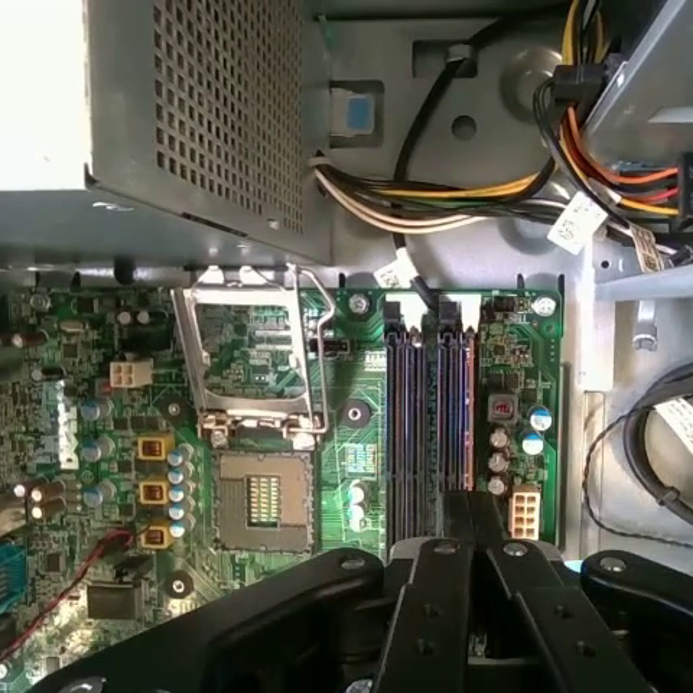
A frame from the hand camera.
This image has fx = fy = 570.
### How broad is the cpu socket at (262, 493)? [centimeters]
3.9 cm

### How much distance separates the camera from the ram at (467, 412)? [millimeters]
218 mm

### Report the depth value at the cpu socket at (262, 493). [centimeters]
23.3 cm

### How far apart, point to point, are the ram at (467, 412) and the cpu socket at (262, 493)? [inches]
3.6 in

